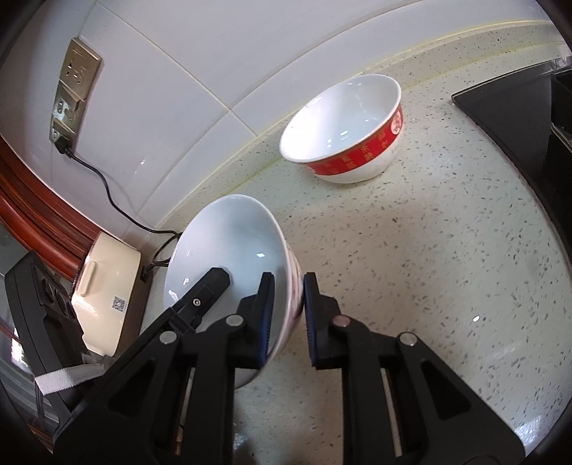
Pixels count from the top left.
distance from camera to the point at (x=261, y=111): 10.0 in
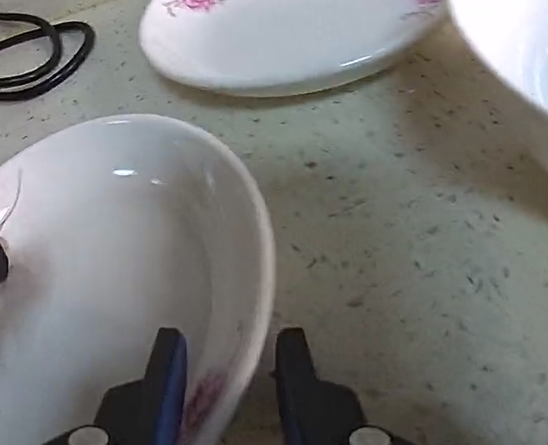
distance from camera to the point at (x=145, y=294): 5.6 in
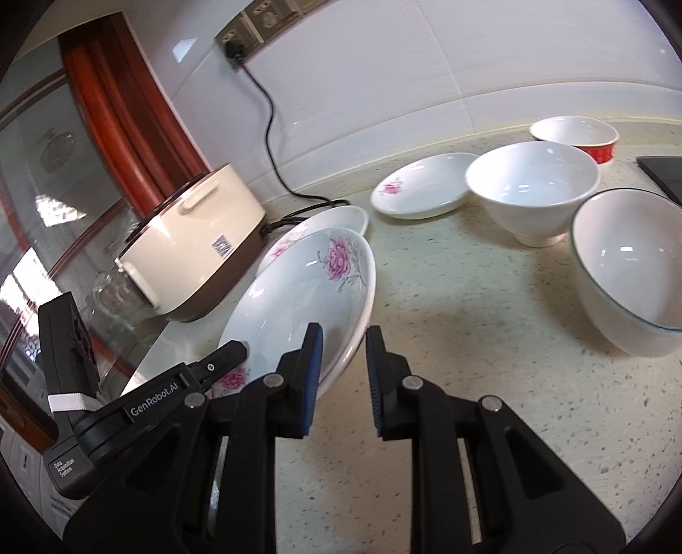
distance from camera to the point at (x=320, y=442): 5.2 in
